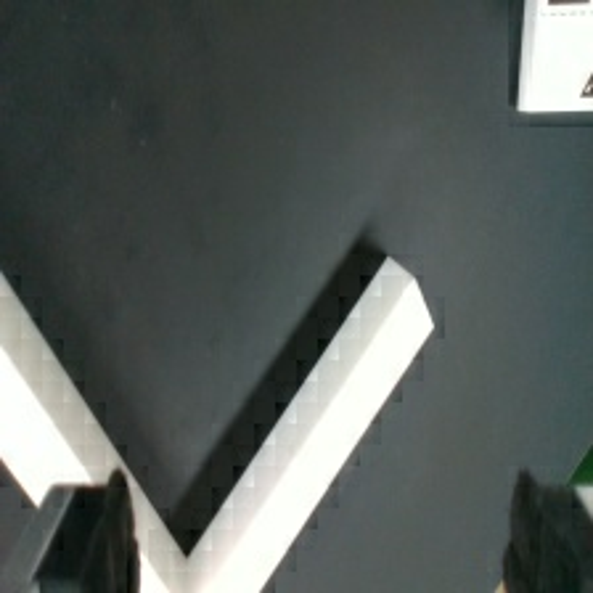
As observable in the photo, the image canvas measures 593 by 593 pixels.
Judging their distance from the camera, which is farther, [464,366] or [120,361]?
[464,366]

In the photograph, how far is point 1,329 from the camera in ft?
0.566

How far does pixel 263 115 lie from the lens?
213 mm

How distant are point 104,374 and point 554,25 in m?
0.265

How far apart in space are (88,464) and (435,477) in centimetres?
20.6

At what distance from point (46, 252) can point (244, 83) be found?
0.103 m

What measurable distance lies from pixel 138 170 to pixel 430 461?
20.2cm

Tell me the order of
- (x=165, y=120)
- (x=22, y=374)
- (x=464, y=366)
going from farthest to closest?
(x=464, y=366) > (x=165, y=120) > (x=22, y=374)

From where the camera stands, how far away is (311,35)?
21.4cm

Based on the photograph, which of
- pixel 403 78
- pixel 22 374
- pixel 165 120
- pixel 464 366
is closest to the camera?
pixel 22 374

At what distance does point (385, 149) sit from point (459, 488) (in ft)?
0.470

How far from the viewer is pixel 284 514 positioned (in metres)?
0.216

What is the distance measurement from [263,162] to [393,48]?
3.11 inches

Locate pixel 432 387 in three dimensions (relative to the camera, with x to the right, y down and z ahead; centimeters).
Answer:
(8.4, 3.4, 26.6)

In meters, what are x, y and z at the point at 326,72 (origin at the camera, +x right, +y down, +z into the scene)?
(0.014, -0.064, 0.219)

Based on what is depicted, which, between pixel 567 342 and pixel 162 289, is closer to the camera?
pixel 162 289

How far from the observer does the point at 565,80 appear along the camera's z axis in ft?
0.806

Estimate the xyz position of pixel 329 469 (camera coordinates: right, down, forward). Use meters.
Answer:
(0.015, 0.053, 0.220)

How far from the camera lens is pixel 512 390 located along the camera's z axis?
285 mm

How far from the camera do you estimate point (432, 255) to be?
0.827 ft

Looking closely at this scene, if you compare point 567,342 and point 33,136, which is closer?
point 33,136

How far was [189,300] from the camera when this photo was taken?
8.47 inches

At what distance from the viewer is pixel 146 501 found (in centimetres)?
22.2
